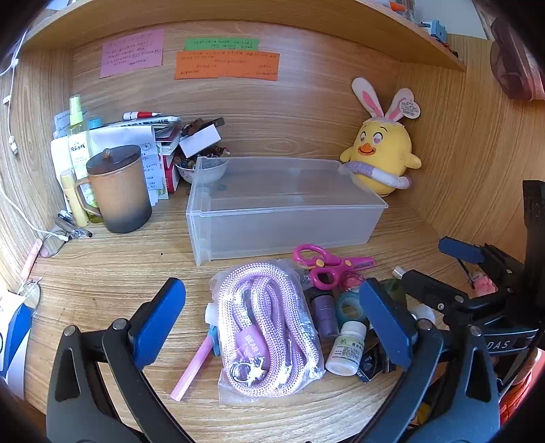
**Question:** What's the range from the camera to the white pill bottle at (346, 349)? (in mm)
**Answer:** 145 mm

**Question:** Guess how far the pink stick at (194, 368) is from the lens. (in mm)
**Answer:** 136 mm

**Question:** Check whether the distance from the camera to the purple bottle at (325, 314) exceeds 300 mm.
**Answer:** no

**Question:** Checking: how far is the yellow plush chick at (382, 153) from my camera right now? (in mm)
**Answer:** 369 mm

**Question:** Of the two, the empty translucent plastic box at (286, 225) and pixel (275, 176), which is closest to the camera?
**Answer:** the empty translucent plastic box at (286, 225)

